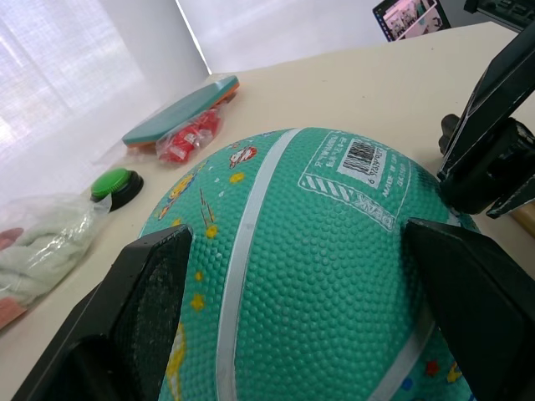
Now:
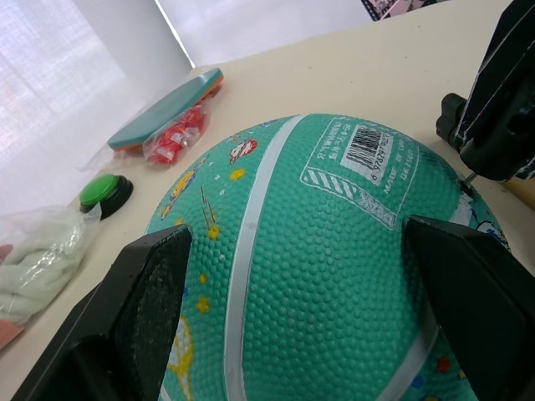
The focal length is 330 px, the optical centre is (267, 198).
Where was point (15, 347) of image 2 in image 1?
[17, 326]
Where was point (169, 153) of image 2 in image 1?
[181, 152]
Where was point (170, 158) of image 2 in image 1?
[181, 157]
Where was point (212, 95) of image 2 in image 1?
[227, 101]
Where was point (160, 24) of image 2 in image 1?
[182, 31]
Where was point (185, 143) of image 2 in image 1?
[197, 144]
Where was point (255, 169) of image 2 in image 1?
moved
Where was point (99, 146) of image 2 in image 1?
[113, 142]
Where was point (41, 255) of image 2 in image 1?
[51, 238]
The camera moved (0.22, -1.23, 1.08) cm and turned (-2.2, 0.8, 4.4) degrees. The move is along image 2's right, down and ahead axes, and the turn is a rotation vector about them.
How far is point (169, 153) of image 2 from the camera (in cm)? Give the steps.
In image 1: (181, 152)
Lens distortion: small
Without the rotation = (181, 152) rotated by (2.2, -0.8, -4.4) degrees = (172, 146)
Disparity in y = 146 − 153 = -7 px, too small to triangulate
Estimated depth ≈ 51.2 cm
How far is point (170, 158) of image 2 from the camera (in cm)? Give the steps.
In image 1: (181, 157)
Lens distortion: small
Without the rotation = (181, 157) rotated by (2.2, -0.8, -4.4) degrees = (172, 151)
Disparity in y = 151 − 158 = -7 px, too small to triangulate
Estimated depth ≈ 50.8 cm
